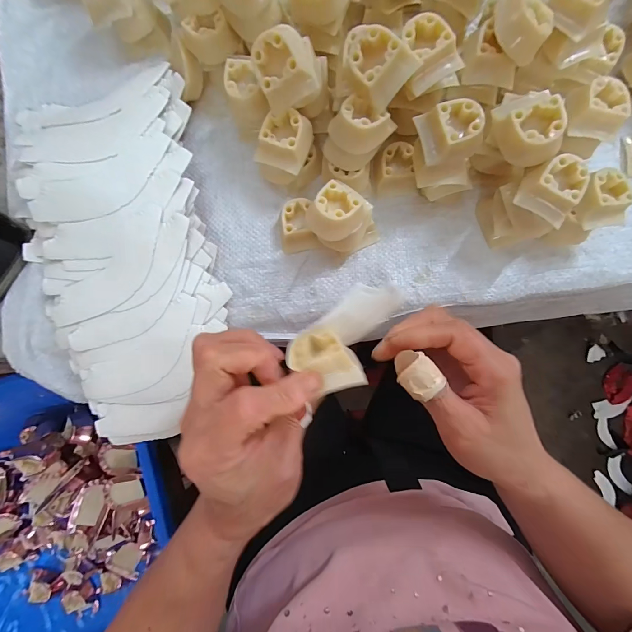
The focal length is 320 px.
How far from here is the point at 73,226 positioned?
25.1 cm

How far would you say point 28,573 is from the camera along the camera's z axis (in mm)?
477

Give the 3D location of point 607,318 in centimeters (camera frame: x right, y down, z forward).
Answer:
(86.9, 0.9, 94.9)

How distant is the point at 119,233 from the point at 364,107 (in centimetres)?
20.9

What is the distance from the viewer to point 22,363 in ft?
0.86

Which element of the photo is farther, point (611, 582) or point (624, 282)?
point (624, 282)

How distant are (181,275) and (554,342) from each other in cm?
109.4

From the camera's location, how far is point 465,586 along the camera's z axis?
0.672 ft

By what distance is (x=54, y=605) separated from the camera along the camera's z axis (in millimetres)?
473

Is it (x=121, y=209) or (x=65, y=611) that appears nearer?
(x=121, y=209)

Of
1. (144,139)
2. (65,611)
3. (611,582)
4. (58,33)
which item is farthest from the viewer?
(65,611)

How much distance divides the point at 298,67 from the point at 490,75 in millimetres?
144

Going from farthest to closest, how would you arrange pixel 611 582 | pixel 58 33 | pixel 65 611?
pixel 65 611 > pixel 58 33 > pixel 611 582

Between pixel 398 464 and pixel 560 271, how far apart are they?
23.1cm

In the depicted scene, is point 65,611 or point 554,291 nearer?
point 554,291

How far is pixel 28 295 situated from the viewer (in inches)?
10.25

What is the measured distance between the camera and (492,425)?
0.18 meters

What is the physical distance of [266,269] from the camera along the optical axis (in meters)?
0.27

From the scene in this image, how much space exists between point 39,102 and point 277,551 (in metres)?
0.46

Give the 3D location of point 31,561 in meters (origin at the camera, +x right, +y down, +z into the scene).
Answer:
(-0.425, 0.367, 0.477)

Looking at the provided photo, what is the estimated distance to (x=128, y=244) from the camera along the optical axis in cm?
25.1

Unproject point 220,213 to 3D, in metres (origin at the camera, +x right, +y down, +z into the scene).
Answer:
(-0.083, -0.089, 0.278)
